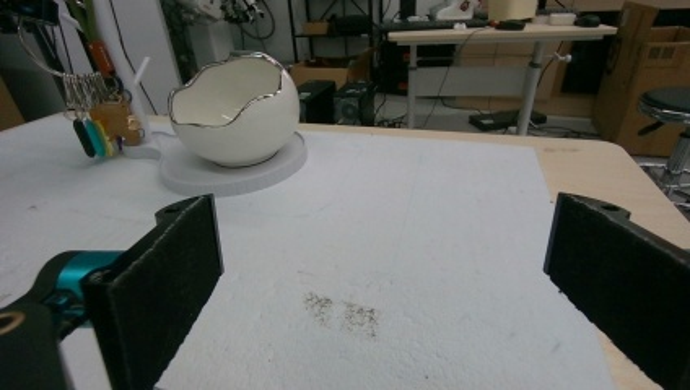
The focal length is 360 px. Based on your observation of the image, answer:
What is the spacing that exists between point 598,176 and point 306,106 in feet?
4.73

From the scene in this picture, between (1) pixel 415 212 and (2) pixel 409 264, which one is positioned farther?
(1) pixel 415 212

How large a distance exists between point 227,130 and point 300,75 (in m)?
2.48

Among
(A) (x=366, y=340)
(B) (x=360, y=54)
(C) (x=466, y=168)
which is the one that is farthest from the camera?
(B) (x=360, y=54)

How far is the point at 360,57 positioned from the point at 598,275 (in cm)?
279.0

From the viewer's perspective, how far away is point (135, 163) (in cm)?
43.7

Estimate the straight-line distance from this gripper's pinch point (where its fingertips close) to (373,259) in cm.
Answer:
15.8

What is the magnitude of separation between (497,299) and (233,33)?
3303 mm

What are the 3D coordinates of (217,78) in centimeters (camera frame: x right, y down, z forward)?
(-14.7, -13.3, 40.7)

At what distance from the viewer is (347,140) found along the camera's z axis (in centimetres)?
46.1

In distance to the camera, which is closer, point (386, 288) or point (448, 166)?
point (386, 288)

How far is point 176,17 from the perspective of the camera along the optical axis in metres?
2.30

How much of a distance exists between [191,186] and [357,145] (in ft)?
0.66

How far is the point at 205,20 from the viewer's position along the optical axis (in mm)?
2361

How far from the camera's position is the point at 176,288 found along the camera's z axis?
71 mm

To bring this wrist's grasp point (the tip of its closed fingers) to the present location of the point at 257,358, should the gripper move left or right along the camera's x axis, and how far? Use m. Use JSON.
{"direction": "left", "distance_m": 0.058}

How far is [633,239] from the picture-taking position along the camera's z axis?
0.220 ft

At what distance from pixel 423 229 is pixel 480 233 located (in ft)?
0.15

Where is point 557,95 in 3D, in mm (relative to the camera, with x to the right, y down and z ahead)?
(1360, -637, 2251)

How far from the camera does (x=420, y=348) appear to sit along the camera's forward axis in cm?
19.8

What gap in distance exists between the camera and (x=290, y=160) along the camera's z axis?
0.39 m

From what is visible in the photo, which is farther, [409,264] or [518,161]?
[518,161]

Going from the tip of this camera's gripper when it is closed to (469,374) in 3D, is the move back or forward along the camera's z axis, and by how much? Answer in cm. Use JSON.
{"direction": "forward", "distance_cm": 7.2}

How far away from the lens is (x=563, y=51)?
213.6cm

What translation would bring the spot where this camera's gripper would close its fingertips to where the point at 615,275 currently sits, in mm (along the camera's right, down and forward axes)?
(46, 10, -41)

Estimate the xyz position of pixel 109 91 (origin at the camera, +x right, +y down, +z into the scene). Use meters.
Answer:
(-0.279, -0.122, 0.417)

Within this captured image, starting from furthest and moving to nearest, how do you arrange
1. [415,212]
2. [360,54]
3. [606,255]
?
[360,54], [415,212], [606,255]
